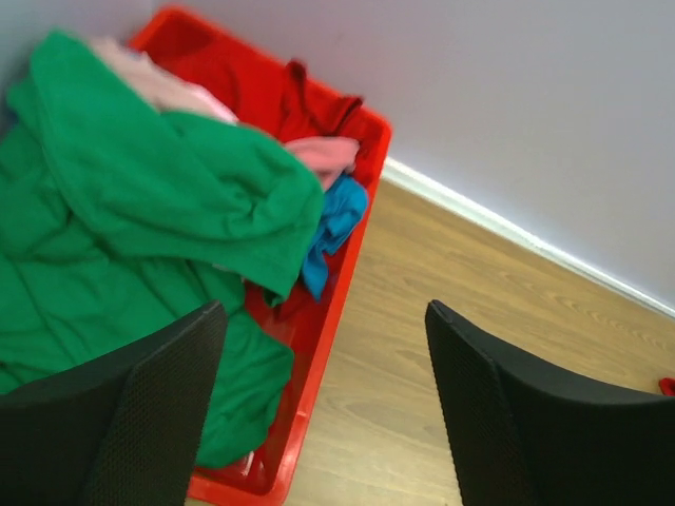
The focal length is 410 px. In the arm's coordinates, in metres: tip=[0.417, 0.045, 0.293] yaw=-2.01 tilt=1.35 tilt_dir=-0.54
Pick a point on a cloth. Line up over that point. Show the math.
Cloth: at (124, 197)
Where the gripper would land: (211, 400)
Gap right in the picture ~ -0.088 m
Gap up in the picture ~ 0.099 m
Picture right, in the arm's axes = (cos(yaw), sin(yaw)) = (cos(-2.01), sin(-2.01)) = (-0.425, -0.905)
Picture up, in the arm's axes = (-sin(yaw), cos(yaw)) = (0.905, -0.425)
Move = gap right * picture right + gap up * picture up = -0.088 * (-0.425, -0.905) + 0.099 * (0.905, -0.425) = (0.127, 0.038) m
New position = tip + move = (0.417, 0.045) + (0.127, 0.038) = (0.544, 0.083) m
Length of the move = sqrt(0.127**2 + 0.038**2) = 0.133 m
Already lined up (within 0.02 m)? 0.133 >= 0.02, so no
